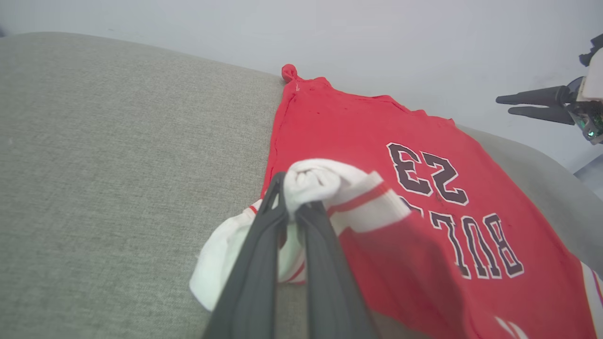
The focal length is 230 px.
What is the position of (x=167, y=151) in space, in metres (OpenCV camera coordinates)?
(-0.114, -0.008, 0.196)

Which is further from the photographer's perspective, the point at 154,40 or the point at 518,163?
the point at 154,40

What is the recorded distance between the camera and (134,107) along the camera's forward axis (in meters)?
0.225

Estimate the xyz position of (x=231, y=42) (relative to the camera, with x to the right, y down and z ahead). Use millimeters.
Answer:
(-160, -277, 534)

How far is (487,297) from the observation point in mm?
176

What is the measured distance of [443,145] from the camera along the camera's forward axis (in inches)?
13.50

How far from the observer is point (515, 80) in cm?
59.6

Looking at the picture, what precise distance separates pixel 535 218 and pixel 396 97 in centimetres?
44.0

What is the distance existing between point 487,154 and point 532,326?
10.66 inches

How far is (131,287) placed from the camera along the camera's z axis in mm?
125

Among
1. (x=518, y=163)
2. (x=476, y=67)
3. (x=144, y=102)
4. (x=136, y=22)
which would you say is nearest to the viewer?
(x=144, y=102)

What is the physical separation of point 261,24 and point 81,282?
54.1cm

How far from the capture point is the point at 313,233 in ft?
0.234

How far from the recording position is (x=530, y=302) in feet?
0.602

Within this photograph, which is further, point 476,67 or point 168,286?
point 476,67

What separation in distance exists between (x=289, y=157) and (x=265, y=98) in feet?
0.387

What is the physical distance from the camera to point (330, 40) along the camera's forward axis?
1.745 feet

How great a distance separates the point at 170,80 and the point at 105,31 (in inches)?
16.84

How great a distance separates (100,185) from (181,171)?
0.177ft

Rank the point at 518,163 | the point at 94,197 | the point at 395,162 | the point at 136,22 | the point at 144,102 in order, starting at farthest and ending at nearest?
the point at 136,22 → the point at 518,163 → the point at 395,162 → the point at 144,102 → the point at 94,197

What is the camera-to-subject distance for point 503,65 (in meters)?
0.572

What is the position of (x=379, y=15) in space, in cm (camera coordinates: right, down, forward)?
(17.6, -32.1, 50.1)

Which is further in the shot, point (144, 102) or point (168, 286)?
point (144, 102)
